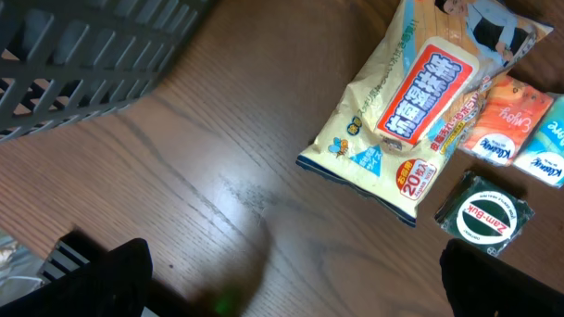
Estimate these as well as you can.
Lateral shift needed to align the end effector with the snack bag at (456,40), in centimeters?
right 13.1cm

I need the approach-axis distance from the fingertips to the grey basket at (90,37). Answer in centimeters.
10.6cm

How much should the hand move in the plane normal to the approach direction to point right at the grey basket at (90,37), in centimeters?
left 11.3cm, up 5.6cm

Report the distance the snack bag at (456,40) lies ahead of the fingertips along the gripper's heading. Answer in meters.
0.183m

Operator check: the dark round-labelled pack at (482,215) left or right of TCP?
right

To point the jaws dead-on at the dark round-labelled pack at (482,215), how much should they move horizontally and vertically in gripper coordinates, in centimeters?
right 18.4cm, down 11.0cm

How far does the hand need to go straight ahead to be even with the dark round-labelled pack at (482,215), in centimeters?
16.1cm

